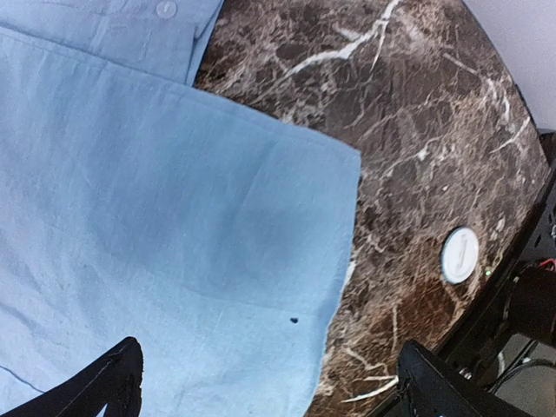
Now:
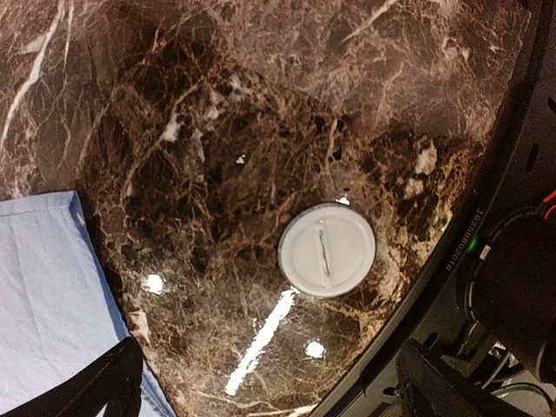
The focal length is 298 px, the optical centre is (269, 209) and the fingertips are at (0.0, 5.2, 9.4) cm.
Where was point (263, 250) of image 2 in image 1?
[437, 242]
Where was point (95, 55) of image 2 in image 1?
[394, 79]
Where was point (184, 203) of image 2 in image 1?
[415, 197]
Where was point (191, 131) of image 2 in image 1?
[430, 160]
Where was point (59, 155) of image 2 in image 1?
[349, 120]
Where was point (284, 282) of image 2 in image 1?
[438, 266]
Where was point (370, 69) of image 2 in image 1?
[494, 171]
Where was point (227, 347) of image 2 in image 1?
[391, 306]
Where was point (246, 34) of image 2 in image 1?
[461, 126]
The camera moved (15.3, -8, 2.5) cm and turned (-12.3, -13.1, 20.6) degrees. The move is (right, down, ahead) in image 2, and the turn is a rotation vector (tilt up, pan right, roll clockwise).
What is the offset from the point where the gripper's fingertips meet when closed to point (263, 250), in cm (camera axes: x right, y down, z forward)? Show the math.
Same point in image 1: (437, 242)
Lens distortion: too large to triangulate
Depth ≈ 12.5 cm
Right of the camera = (x − centre x) × depth / focal length = (263 − 269) × 12.5 / 298 = -0.3 cm
Down from the camera = (y − centre y) × depth / focal length = (250 − 209) × 12.5 / 298 = 1.7 cm
Offset = (right, down, depth) − fingertips = (-0.3, 1.7, 12.5) − (0.0, 5.2, 9.4) = (-0.3, -3.5, 3.1) cm
Between the fingers? no
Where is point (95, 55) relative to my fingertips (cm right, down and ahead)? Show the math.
Same point in image 1: (394, 79)
Lens distortion: too large to triangulate
Depth ≈ 10.4 cm
Right of the camera ≈ -7.7 cm
Down from the camera ≈ -6.8 cm
Offset = (right, down, depth) − fingertips = (-7.7, -6.8, 10.4) − (0.0, 5.2, 9.4) = (-7.7, -12.0, 1.0) cm
Between the fingers? no
